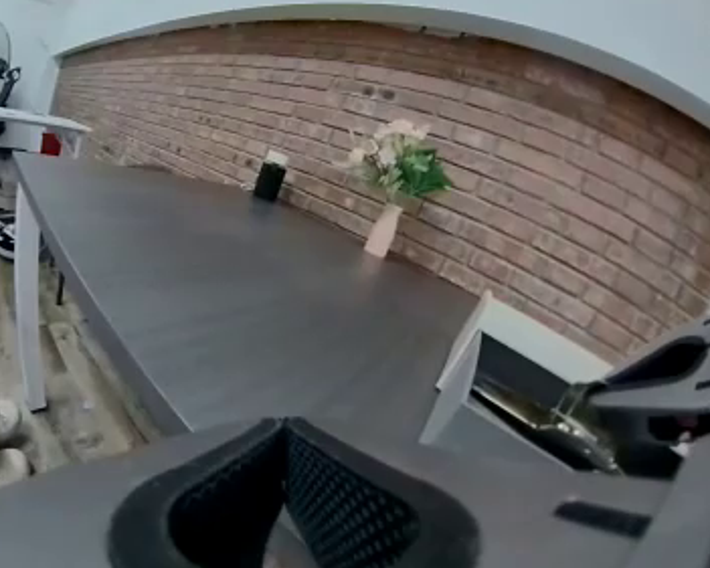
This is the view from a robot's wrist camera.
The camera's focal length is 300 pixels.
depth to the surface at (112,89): 1507 millimeters
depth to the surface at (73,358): 802 millimeters
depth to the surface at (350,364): 256 millimeters
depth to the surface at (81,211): 270 millimeters
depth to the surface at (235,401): 160 millimeters
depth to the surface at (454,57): 767 millimeters
